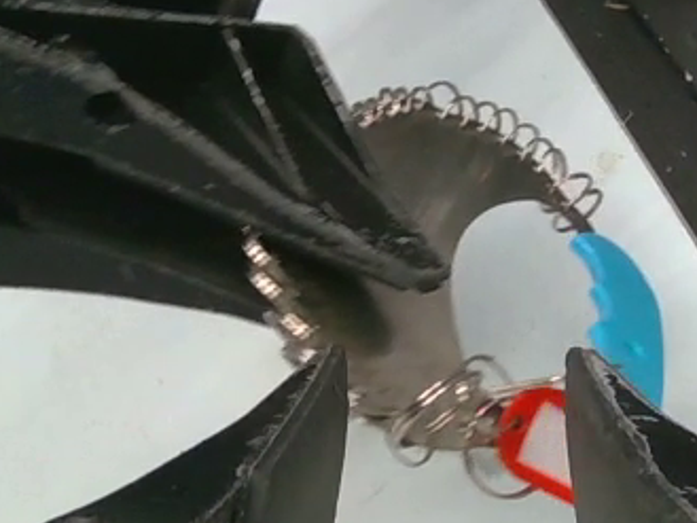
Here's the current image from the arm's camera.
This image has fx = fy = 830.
Between the point at (647, 464) and the point at (318, 449), the more distant from the lens is the point at (318, 449).
The distance from the camera to the point at (429, 58) exceeds that to the point at (609, 32) by 7.4 cm.
The segment joining the point at (231, 490) and the point at (318, 449) has a length of 3.8 cm.
A straight line from the point at (460, 39) to the point at (647, 464) would be 44.6 cm long.
Between the point at (460, 39) and the point at (231, 490), the one closer to the camera is the point at (231, 490).
From the lens, the point at (441, 13) is about 51.5 cm away.
The distance separating the point at (441, 13) and the point at (429, 58) is roughly 3.0 cm.
